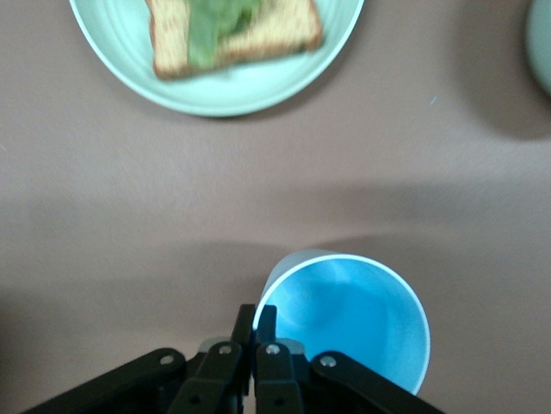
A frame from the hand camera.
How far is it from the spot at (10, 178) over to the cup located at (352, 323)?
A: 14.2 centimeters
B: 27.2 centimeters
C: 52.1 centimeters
B
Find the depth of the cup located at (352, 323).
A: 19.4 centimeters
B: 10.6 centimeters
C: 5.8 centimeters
A
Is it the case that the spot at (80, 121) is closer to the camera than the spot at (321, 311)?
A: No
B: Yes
A
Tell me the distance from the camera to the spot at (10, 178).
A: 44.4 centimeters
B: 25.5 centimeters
B
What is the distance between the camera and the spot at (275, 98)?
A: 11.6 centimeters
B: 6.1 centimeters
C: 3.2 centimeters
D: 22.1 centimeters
D
